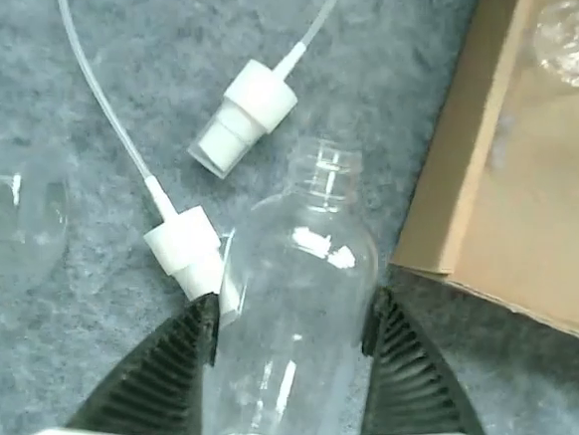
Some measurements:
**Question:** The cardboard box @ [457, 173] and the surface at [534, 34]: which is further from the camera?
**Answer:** the surface at [534, 34]

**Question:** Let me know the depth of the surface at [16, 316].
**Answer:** 163 mm

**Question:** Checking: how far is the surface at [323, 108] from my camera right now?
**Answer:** 179 mm

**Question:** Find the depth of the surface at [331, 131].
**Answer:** 179 mm

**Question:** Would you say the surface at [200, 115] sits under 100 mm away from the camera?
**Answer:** no

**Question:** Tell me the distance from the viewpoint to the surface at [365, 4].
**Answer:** 183 mm

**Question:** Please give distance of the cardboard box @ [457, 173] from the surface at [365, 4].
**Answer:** 84 mm

